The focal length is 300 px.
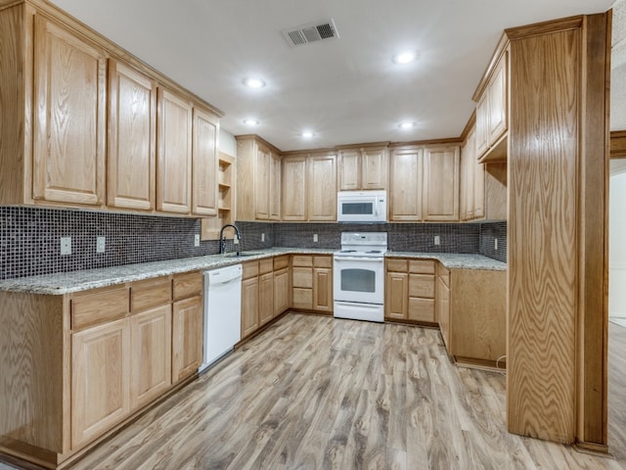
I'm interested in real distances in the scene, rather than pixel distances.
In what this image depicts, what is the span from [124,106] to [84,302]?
4.37 ft

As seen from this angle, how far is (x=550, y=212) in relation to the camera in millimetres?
1755

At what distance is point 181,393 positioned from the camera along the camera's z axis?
7.43 feet

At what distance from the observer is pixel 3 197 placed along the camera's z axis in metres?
1.57

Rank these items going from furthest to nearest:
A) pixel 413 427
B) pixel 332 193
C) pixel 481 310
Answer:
pixel 332 193 > pixel 481 310 > pixel 413 427

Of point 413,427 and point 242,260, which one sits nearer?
point 413,427

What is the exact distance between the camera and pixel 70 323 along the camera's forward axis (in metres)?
1.52

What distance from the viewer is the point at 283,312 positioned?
431 centimetres

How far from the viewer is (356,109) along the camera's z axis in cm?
302

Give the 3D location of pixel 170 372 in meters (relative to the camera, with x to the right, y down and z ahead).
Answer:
(-1.04, 1.00, 2.19)

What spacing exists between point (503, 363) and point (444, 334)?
2.09 ft

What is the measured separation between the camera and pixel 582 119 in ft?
5.54

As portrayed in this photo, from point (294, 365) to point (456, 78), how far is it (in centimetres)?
276

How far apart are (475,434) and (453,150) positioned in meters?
3.31

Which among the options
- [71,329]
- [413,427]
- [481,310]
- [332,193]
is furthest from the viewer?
[332,193]

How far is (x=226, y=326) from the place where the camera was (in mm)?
2834

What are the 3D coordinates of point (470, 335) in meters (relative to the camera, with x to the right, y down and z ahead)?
(1.42, 0.90, 2.71)

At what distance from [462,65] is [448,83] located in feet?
0.93

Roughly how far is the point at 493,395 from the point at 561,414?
0.53m

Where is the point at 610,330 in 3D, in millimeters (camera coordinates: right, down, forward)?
(3643, 1166, 3684)

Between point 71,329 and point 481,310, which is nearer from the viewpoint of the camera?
point 71,329

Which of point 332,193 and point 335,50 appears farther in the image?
point 332,193

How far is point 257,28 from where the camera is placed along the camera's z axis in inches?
71.0
